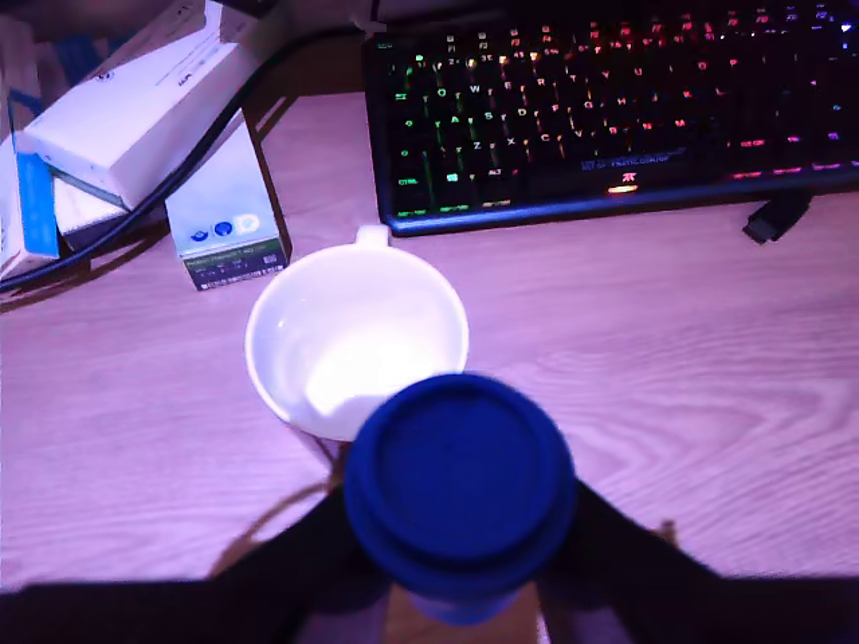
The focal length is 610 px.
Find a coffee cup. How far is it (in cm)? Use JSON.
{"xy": [306, 313], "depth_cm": 25.1}
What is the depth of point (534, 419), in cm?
8.0
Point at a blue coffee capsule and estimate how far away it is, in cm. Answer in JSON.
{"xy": [459, 475], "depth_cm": 7.7}
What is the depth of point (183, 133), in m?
0.312
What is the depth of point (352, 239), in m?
0.341
